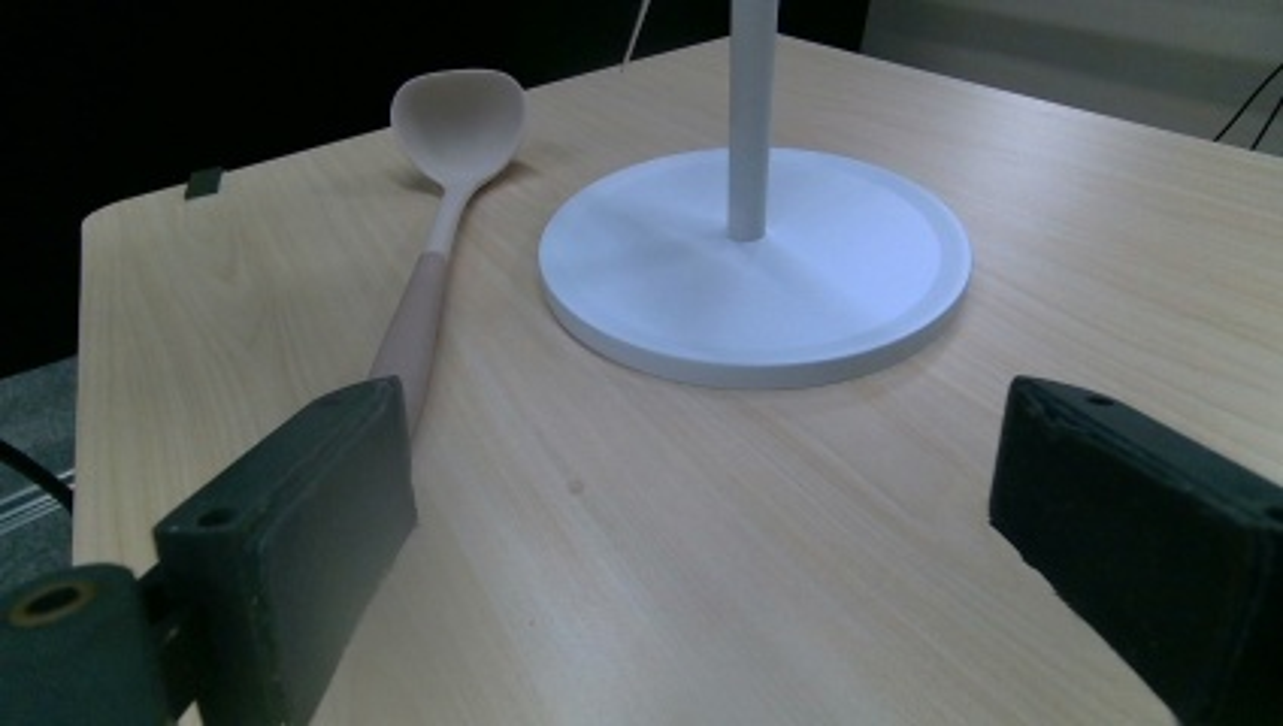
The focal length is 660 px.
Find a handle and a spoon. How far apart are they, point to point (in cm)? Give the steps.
Handle: pixel (406, 346), depth ≈ 27.1 cm
Spoon: pixel (455, 107), depth ≈ 41.5 cm
Gap across the image ≈ 15.6 cm
Depth gap = 41.5 - 27.1 = 14.4 cm
Distance = √(gap across the image² + depth gap²) = √(15.6² + 14.4²) = 21.2 cm
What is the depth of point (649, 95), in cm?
53.1
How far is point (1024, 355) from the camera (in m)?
0.263
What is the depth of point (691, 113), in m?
0.494
